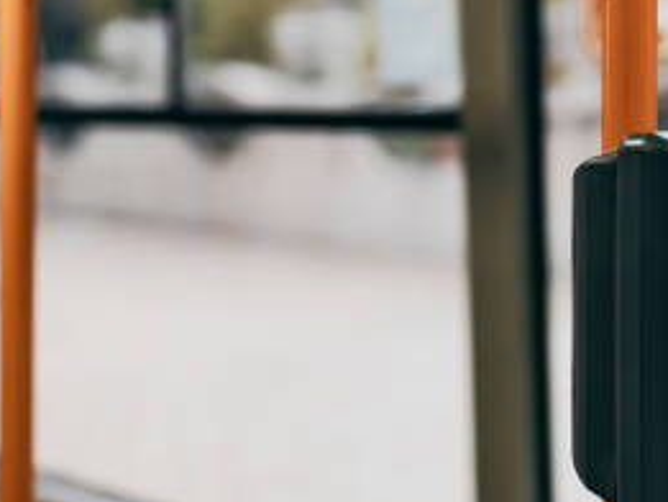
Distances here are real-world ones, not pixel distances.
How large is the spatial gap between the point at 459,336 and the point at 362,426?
3.33 m

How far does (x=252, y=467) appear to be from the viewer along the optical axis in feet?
40.0

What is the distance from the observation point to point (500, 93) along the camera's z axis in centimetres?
253

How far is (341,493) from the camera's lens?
33.0 ft

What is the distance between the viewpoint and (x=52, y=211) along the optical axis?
4.00m

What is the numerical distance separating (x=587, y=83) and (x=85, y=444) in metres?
7.57

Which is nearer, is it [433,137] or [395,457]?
[433,137]

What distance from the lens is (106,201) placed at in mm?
9950

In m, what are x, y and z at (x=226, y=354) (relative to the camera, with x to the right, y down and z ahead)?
(-1.07, 1.04, 15.39)

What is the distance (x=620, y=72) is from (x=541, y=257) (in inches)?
65.3

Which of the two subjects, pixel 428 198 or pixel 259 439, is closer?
pixel 428 198

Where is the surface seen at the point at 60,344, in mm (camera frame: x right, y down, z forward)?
(-2432, 839, 13918)

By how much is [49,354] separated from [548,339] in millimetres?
10408

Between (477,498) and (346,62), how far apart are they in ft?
11.7

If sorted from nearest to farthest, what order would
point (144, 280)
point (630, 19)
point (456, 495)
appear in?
1. point (630, 19)
2. point (456, 495)
3. point (144, 280)

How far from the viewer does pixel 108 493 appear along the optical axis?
12.2 ft

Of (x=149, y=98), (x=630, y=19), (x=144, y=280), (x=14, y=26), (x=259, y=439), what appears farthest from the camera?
(x=144, y=280)

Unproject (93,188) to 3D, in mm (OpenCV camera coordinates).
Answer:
(-1324, -344, 8652)

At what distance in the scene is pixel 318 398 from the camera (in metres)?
13.9

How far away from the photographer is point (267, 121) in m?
2.83

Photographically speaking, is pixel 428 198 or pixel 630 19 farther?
pixel 428 198

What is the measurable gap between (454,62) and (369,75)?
18 centimetres

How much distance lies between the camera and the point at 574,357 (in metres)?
0.93
